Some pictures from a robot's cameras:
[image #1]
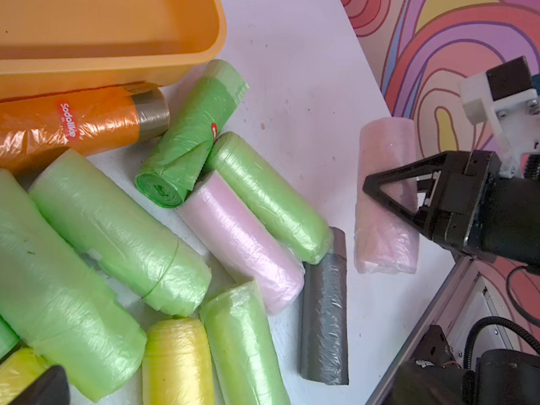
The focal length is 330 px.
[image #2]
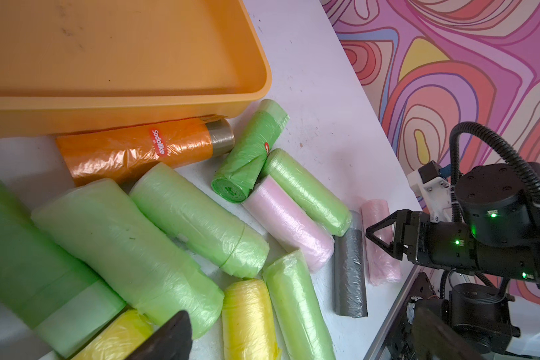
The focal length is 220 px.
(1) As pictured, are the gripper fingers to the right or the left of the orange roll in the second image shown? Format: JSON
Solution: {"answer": "right"}
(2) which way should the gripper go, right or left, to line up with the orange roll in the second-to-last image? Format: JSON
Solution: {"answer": "left"}
